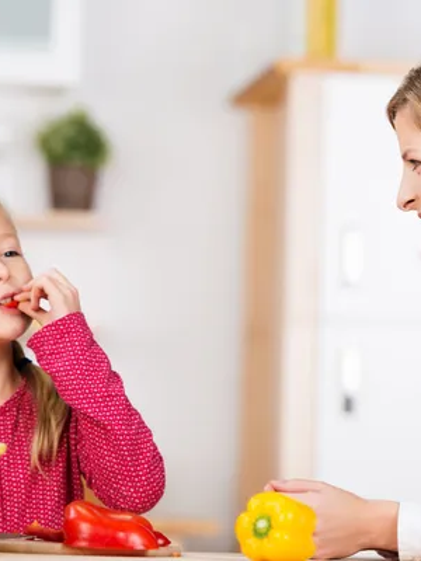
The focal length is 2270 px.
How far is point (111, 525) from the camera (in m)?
2.410
